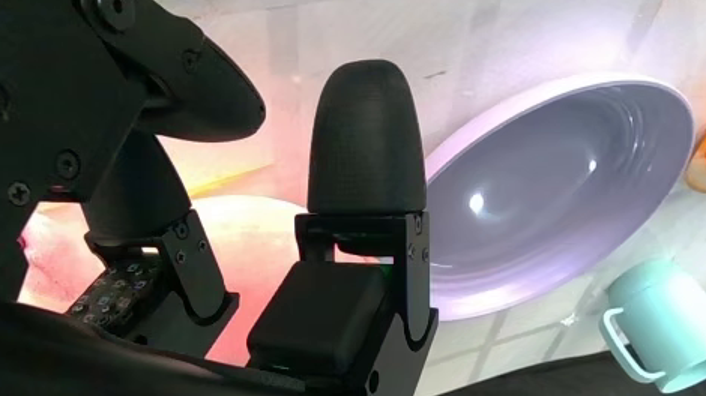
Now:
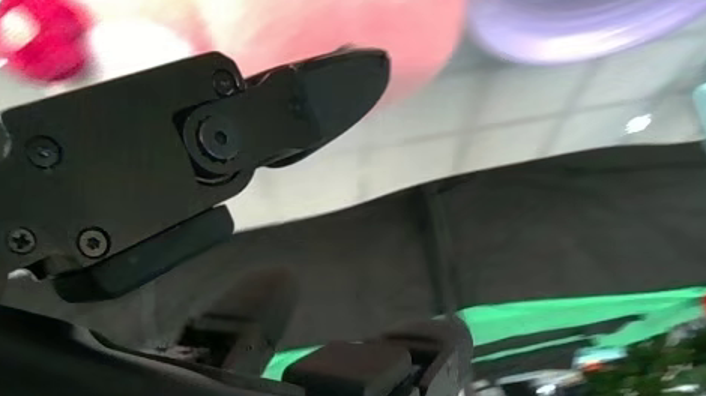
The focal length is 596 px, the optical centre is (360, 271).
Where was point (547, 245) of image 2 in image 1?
out of view
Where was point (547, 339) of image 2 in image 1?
out of view
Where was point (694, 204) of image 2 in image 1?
[622, 395]
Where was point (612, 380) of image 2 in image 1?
out of view
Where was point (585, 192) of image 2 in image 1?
out of view
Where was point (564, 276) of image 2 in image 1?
out of view
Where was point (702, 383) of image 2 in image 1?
out of view
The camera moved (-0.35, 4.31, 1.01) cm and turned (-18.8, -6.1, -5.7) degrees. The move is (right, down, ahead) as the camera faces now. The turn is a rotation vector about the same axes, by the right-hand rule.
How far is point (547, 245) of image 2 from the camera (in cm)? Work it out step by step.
Match in image 1: out of view, so can't triangulate
Depth ≈ 92.3 cm
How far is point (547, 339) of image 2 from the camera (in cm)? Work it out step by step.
Match in image 1: out of view, so can't triangulate
Depth ≈ 125.7 cm
